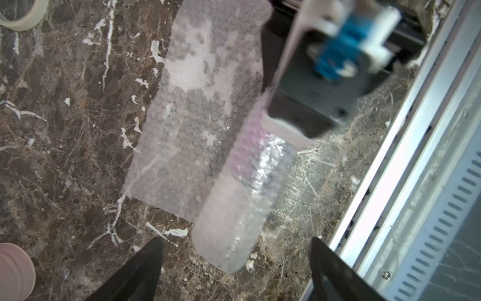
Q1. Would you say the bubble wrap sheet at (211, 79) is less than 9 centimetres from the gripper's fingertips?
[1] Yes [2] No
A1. [2] No

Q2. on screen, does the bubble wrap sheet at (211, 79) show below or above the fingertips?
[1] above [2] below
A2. [1] above

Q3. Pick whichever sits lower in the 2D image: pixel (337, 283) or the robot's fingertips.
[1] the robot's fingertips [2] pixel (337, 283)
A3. [2] pixel (337, 283)

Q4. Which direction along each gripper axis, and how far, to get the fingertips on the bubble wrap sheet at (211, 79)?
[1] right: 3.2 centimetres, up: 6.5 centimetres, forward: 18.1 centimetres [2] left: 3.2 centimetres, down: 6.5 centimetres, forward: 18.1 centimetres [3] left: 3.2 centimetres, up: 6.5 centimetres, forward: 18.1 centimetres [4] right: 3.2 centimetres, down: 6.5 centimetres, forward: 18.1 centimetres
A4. [3] left: 3.2 centimetres, up: 6.5 centimetres, forward: 18.1 centimetres

